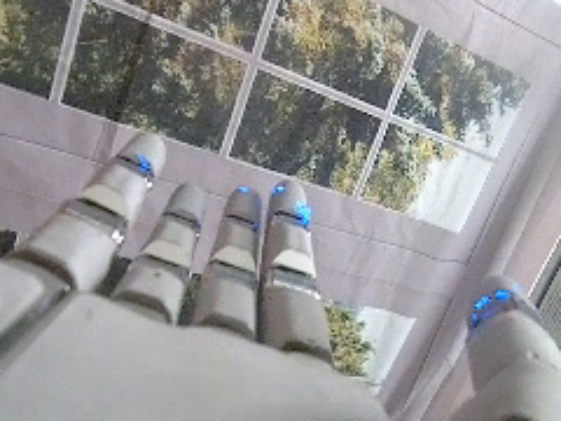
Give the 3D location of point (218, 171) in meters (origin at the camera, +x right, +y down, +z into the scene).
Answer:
(-0.075, -0.045, 0.663)

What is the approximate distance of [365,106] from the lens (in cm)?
68.4

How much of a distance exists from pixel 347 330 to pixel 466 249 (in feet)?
0.729

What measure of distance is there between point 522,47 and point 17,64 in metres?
0.633

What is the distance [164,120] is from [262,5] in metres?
0.169

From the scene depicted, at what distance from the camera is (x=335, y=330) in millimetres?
804

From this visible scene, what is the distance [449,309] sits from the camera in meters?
0.847

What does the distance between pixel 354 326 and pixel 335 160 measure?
10.04 inches

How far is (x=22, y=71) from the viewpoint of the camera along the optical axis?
570 millimetres

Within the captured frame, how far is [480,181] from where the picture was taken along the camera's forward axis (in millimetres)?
771

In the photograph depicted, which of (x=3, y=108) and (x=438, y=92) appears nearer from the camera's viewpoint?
(x=3, y=108)

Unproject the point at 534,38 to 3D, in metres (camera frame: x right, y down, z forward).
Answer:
(0.355, -0.221, 0.707)

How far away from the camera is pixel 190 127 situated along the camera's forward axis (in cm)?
63.6

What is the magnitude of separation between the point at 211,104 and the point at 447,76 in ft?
1.052

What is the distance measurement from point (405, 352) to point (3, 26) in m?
0.696

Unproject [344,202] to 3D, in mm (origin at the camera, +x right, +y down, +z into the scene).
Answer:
(92, -11, 727)

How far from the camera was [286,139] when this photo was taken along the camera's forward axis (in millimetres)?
673

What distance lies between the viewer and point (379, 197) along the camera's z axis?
0.739 meters

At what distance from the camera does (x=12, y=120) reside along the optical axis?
58.4 cm

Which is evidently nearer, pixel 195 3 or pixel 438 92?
pixel 195 3
